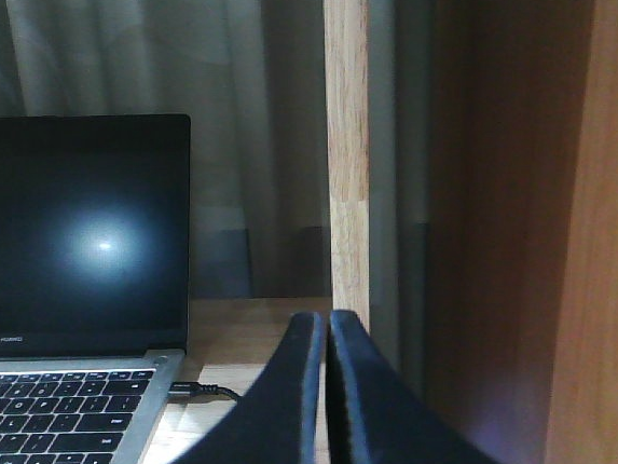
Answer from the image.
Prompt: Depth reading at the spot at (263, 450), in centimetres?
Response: about 6.7 centimetres

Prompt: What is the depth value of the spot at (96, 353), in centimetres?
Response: about 48.4 centimetres

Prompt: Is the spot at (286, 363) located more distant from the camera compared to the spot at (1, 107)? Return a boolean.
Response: false

